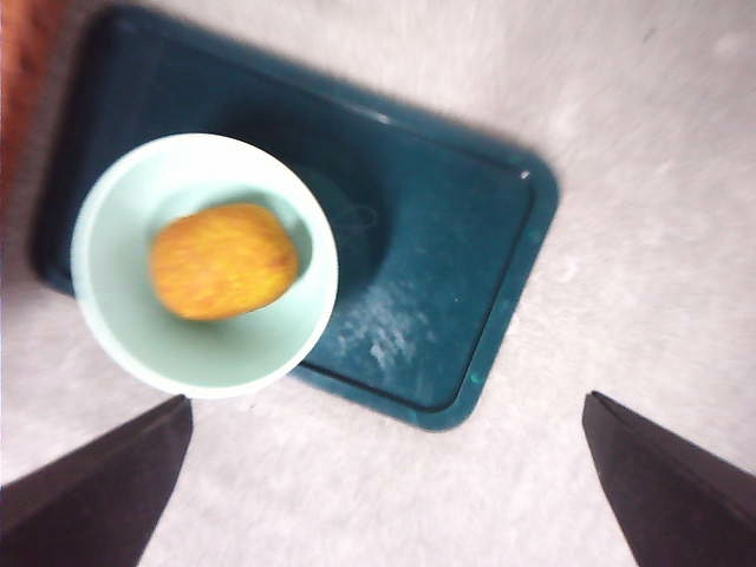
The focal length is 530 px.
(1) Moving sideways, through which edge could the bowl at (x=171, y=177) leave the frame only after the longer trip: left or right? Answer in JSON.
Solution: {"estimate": "right"}
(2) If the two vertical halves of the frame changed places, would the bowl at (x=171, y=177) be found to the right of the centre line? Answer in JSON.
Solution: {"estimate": "yes"}
